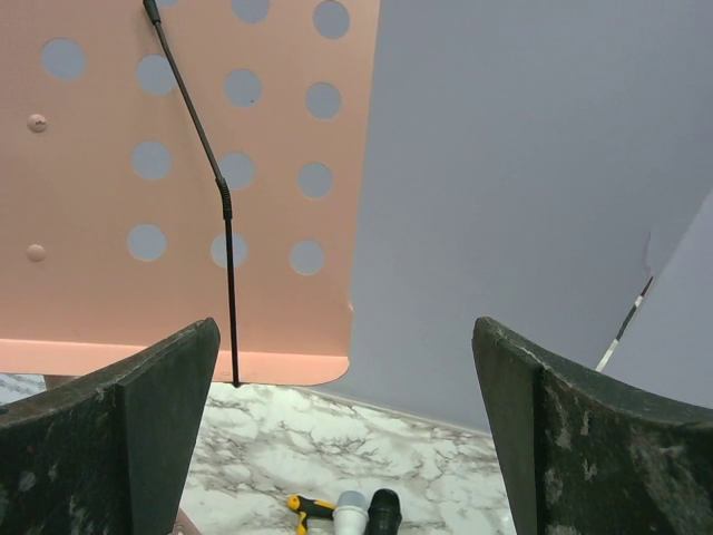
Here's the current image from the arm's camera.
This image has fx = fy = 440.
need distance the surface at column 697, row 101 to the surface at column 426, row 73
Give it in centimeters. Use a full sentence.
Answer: The Euclidean distance from the surface at column 697, row 101 to the surface at column 426, row 73 measures 33.8 cm.
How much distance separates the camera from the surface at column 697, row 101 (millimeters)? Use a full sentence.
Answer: The surface at column 697, row 101 lies at roughly 535 mm from the camera.
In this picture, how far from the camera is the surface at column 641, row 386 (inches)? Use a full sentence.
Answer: Relative to the camera, the surface at column 641, row 386 sits at a depth of 24.2 in.
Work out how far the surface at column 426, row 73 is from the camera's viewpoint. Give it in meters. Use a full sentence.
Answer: From the lens, the surface at column 426, row 73 is about 0.564 m away.
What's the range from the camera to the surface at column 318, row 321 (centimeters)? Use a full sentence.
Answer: The surface at column 318, row 321 lies at roughly 25.2 cm from the camera.
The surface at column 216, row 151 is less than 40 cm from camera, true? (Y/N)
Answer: Y
